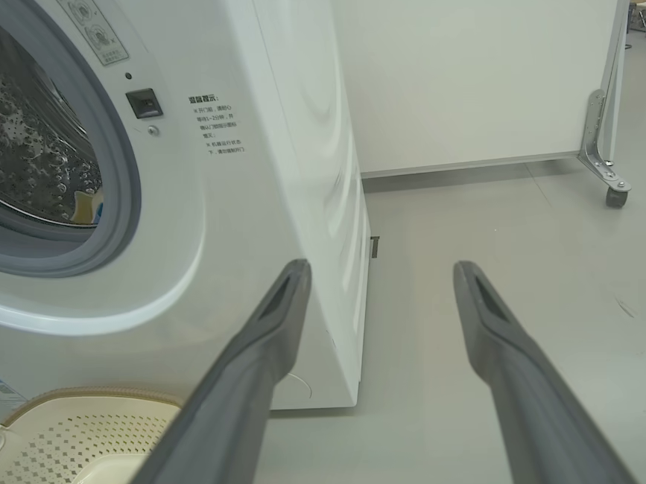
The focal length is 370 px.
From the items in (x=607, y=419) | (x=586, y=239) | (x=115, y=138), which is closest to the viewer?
(x=115, y=138)

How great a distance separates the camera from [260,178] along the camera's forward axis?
27.5 cm

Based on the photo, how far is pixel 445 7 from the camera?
0.657 metres

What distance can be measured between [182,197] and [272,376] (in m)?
0.265

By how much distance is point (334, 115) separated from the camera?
1.583ft

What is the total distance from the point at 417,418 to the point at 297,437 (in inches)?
6.19

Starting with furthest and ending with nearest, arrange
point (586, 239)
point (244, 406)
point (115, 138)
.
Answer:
point (586, 239) → point (115, 138) → point (244, 406)

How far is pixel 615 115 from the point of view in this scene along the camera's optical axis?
751mm

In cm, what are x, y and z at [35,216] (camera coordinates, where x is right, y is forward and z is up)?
(-32.5, 44.9, 2.9)

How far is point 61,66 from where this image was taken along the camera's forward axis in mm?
260

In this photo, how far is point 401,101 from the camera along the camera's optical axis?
0.771m

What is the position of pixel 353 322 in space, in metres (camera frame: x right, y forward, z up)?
(0.042, 0.494, -0.109)

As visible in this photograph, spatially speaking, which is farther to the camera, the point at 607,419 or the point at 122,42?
the point at 607,419

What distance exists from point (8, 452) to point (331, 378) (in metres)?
0.372

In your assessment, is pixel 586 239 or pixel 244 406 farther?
pixel 586 239

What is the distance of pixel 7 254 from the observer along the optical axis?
1.280ft

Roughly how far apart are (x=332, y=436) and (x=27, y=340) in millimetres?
371

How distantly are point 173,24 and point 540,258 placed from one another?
2.156 feet

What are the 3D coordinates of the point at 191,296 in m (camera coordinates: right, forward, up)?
(-0.122, 0.364, -0.052)

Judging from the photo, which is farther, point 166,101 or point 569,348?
point 569,348

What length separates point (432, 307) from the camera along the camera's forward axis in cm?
60.4

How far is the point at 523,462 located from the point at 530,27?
83.8 cm

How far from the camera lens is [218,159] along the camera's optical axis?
0.270 meters
